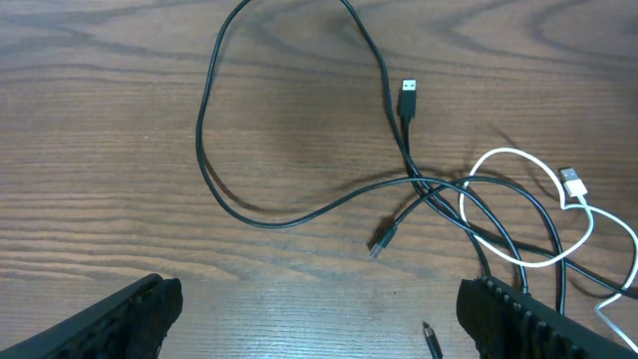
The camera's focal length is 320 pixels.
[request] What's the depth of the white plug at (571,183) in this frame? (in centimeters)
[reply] The depth is 29.8 cm.
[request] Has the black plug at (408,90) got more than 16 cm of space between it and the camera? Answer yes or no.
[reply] Yes.
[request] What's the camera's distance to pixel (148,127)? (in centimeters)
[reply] It's roughly 32.4 cm from the lens.
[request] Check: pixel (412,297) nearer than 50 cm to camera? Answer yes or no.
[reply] Yes.
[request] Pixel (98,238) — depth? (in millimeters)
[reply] Pixel (98,238) sits about 306 mm away.
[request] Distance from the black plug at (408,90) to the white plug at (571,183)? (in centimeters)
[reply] Around 17.5 cm.
